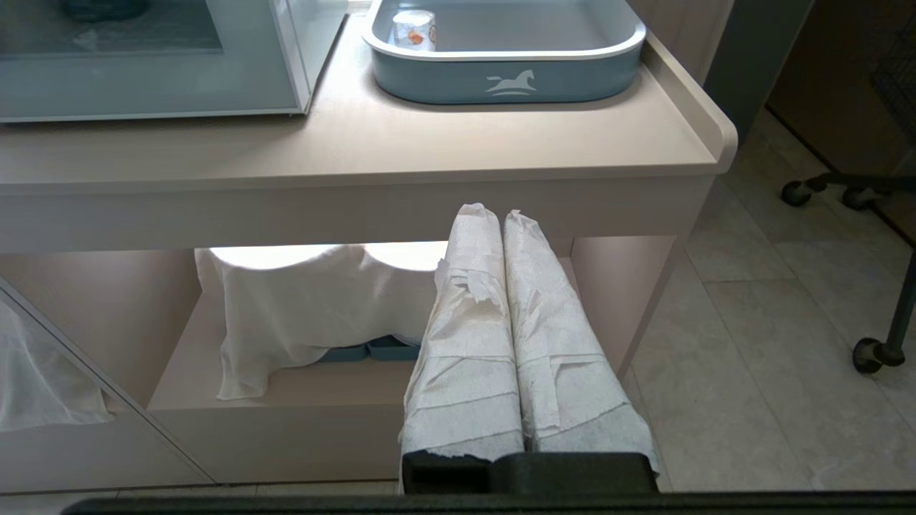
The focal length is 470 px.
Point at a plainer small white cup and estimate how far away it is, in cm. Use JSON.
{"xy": [413, 28], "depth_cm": 54.6}
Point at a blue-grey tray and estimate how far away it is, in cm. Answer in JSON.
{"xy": [505, 76], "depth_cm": 51.2}
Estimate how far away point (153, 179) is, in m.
0.445
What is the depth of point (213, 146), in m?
0.483
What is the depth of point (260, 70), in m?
0.468
